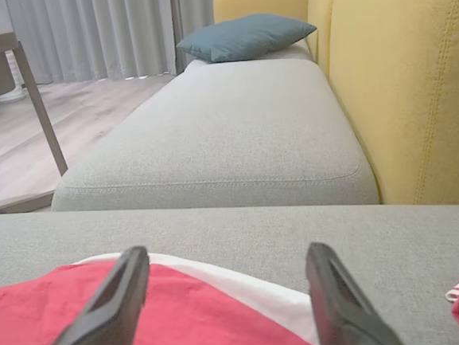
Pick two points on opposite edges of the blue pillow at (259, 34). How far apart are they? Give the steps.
Real size ≈ 53.4 cm
Edge pixels: (187, 53), (306, 23)
Size in pixels = √((306 − 187)² + (53 − 23)²) = 123 px
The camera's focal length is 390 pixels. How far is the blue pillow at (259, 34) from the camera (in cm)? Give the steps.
Depth = focal length × real size / size in pixels = 390 × 53.4 / 123 = 169.3 cm
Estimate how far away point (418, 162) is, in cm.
53.6
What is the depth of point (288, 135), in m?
0.704
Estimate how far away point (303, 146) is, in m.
0.665
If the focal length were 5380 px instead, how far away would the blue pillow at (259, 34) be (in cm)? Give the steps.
Depth = focal length × real size / size in pixels = 5380 × 53.4 / 123 = 2335.7 cm
